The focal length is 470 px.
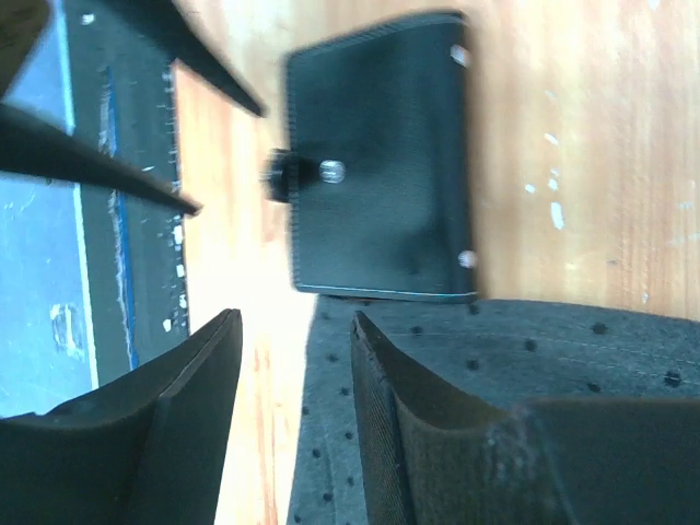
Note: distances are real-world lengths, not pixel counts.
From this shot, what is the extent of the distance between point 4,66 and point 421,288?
157 millimetres

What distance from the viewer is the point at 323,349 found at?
212mm

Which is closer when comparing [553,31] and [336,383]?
[553,31]

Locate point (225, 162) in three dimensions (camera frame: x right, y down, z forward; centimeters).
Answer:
(-7.0, -5.6, 26.0)

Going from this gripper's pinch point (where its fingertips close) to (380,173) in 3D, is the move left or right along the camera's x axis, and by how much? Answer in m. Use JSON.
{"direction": "right", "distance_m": 0.030}

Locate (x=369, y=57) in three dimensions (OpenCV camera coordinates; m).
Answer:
(0.007, -0.079, 0.180)

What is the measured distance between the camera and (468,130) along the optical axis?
0.573 ft

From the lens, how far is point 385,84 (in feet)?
0.58

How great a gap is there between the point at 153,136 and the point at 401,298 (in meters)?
0.20

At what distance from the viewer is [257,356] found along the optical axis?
26.3 cm

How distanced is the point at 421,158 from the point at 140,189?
10.0cm

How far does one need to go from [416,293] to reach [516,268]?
0.04 meters

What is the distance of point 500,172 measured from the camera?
0.591 feet

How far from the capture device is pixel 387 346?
0.368 feet

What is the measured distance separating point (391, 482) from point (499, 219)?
134 mm

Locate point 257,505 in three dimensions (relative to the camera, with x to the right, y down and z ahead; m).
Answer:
(-0.056, 0.146, 0.278)

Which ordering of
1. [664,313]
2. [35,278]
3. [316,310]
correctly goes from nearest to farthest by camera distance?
[664,313], [316,310], [35,278]

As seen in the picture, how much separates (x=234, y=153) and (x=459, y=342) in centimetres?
15.6

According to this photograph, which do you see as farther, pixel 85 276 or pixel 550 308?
pixel 85 276

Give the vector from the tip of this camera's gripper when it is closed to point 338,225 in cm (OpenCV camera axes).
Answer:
(1.3, -3.4, 4.8)

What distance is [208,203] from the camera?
271mm

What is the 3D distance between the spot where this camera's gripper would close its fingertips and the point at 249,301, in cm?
12.0

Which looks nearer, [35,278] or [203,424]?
[203,424]

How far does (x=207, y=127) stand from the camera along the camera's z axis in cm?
26.5

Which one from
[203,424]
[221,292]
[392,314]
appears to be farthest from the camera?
[221,292]

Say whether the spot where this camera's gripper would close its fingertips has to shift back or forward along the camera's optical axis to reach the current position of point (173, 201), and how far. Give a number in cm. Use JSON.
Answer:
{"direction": "forward", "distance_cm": 2.1}

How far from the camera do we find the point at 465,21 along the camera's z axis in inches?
7.09
